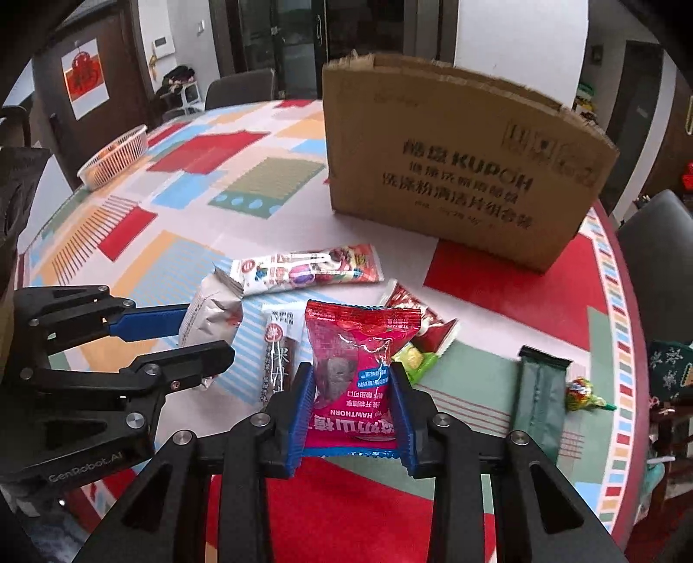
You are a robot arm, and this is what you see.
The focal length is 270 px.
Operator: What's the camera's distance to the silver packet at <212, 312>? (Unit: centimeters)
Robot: 11.3 cm.
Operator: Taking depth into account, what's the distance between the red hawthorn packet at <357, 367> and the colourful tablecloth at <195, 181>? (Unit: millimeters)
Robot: 396 mm.
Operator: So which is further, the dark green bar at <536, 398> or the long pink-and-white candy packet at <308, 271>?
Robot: The long pink-and-white candy packet.
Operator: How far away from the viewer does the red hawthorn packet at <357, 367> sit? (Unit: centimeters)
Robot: 10.7 cm.
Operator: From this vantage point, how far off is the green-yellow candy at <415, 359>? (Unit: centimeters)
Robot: 16.0 cm.
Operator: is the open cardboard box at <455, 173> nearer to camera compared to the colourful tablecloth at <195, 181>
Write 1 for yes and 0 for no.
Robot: 1
